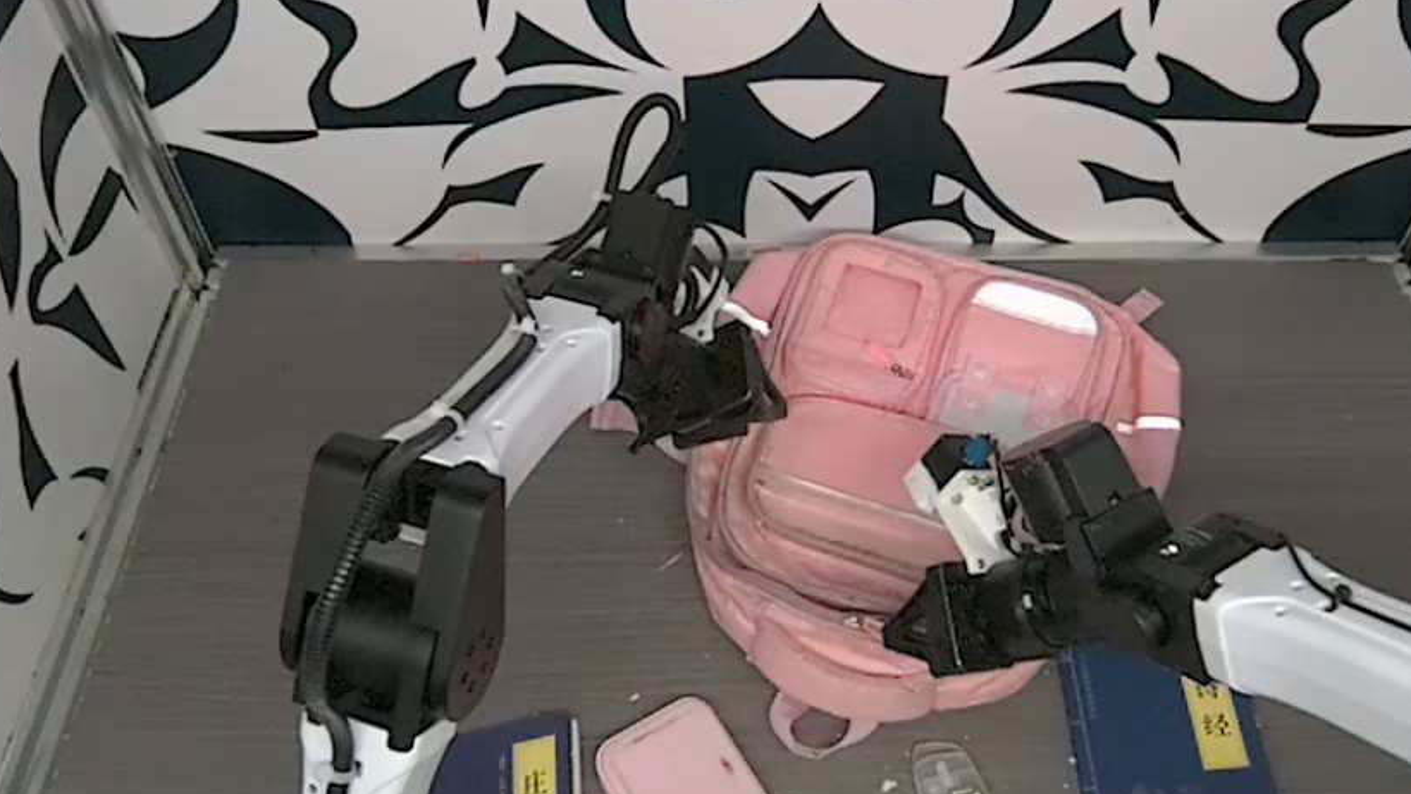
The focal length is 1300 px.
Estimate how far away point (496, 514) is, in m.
0.620
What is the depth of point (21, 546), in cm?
96.2
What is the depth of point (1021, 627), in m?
0.769
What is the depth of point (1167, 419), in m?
1.076
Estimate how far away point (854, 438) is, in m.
1.026
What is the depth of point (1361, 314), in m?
1.250
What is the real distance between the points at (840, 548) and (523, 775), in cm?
27.5
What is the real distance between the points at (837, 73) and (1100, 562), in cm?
58.3
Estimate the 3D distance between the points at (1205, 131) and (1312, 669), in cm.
73.6
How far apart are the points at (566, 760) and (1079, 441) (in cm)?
42.1
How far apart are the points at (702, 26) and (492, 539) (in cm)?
61.3
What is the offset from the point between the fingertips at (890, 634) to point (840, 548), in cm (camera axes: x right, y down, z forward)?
-2.8, -4.8, 8.4
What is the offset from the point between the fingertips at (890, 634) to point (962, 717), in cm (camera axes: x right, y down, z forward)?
5.7, 6.8, 4.9
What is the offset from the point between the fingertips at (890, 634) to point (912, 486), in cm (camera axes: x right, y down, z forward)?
1.1, -10.2, -3.0
